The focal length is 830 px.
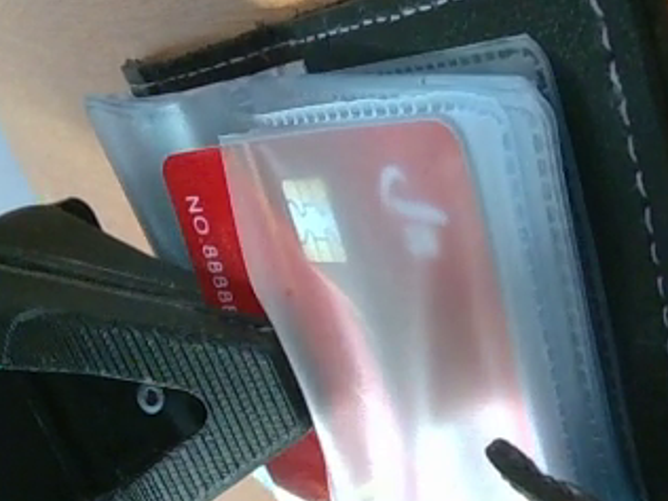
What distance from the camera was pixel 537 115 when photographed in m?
0.068

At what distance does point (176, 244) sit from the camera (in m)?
0.139

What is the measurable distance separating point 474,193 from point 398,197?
12 mm

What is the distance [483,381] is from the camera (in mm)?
88

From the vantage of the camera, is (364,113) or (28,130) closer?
(364,113)

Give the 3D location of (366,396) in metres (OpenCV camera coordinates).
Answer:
(0.004, 0.019, 0.108)

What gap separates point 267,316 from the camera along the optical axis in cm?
11.9

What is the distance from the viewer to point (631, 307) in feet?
0.231

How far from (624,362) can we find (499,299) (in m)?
0.013

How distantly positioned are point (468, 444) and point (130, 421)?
75mm

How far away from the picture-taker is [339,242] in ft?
0.325

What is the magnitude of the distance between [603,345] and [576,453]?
0.49 inches

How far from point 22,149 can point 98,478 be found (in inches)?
14.68

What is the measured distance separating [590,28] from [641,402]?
0.034 meters

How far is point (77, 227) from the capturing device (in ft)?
0.519

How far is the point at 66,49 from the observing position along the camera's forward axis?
0.835 feet

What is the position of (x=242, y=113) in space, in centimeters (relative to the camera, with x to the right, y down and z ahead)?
(-1.2, -1.8, 11.3)

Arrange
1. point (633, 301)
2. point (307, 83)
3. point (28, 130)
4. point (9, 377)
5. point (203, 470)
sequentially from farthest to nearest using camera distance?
1. point (28, 130)
2. point (9, 377)
3. point (203, 470)
4. point (307, 83)
5. point (633, 301)

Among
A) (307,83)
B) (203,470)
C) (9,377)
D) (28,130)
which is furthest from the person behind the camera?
(28,130)

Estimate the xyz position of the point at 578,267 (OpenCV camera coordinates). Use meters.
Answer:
(0.022, 0.001, 0.072)

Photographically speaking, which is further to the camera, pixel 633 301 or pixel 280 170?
pixel 280 170

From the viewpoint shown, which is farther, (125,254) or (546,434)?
(125,254)

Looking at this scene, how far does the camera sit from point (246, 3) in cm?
12.6
